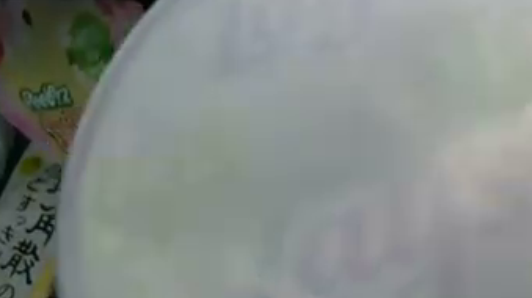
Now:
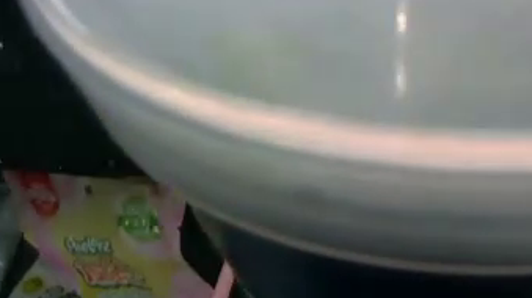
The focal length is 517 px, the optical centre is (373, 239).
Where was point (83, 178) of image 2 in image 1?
[19, 0]
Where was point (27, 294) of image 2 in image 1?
[26, 174]
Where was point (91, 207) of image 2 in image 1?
[37, 43]
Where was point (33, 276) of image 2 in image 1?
[32, 155]
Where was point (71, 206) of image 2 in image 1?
[15, 45]
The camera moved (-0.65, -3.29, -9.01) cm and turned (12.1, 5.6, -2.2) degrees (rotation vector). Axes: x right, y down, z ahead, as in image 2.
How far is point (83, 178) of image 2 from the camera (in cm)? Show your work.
Match in image 1: (19, 0)
Lens distortion: small
Corrected for the turn = (19, 0) rotated by (-12.1, -5.6, 2.2) degrees = (-22, 97)
Disparity in x = -22 - 83 = -105 px
Pixels from centre = -22 - 373 = -395 px
Depth = (focal length * move right - pixels from centre * move ahead) / disparity = (517 * (-0.65) - (-395) * (-9.01)) / (-105) = (-336.05 - 3558.95) / (-105) = -3895 / (-105) = 37.1 cm
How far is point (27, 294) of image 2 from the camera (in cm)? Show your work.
Match in image 1: (26, 174)
Lens distortion: small
Corrected for the turn = (26, 174) rotated by (-12.1, -5.6, 2.2) degrees = (-49, 268)
Disparity in x = -49 - 27 = -76 px
Pixels from centre = -49 - 373 = -422 px
Depth = (focal length * move right - pixels from centre * move ahead) / disparity = (517 * (-0.65) - (-422) * (-9.01)) / (-76) = (-336.05 - 3802.22) / (-76) = -4138.27 / (-76) = 54.5 cm
